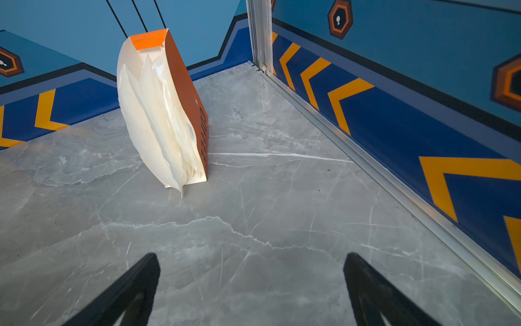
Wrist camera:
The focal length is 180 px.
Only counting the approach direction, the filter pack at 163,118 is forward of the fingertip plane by 127 mm.
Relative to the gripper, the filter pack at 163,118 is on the left.
